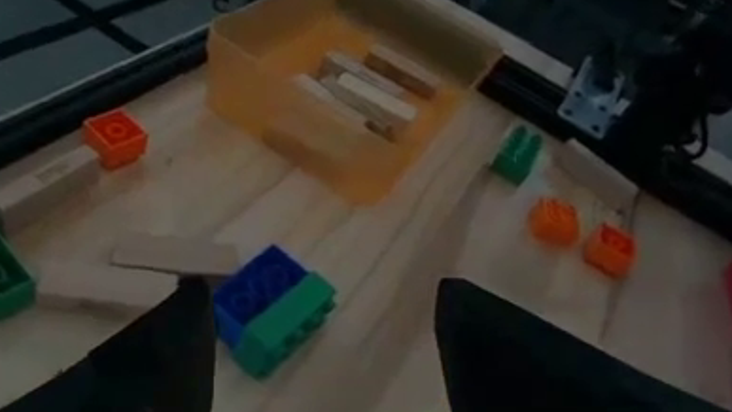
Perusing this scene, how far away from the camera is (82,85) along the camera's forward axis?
421 mm

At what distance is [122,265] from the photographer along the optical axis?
1.107 ft

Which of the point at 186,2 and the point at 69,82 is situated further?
the point at 186,2

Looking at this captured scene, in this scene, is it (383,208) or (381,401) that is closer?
(381,401)

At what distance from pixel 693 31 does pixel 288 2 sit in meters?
0.360

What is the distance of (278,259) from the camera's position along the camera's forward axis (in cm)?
37.3

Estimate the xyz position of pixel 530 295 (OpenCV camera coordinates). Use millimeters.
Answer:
(120, 67, 479)

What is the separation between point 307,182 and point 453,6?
45.0cm

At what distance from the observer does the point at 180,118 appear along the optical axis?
0.465 meters

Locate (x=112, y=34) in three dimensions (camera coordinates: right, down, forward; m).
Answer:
(-0.820, -0.555, 1.884)

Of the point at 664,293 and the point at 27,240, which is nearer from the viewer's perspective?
the point at 27,240

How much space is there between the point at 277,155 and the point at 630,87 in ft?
1.497

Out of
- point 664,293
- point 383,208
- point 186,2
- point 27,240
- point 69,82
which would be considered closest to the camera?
point 27,240

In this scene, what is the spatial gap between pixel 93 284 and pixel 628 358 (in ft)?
1.234

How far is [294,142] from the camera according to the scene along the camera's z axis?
1.541ft

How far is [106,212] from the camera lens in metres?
0.374

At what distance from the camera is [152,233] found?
378 mm

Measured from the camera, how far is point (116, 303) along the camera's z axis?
0.319 meters

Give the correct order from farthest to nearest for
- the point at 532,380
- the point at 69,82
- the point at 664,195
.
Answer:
the point at 69,82, the point at 664,195, the point at 532,380

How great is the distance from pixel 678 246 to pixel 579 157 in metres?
0.119

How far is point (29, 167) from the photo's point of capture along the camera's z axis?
1.214 feet

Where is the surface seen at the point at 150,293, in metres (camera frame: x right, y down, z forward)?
(-0.121, 0.049, 0.329)

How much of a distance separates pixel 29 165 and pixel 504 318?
36.9 cm
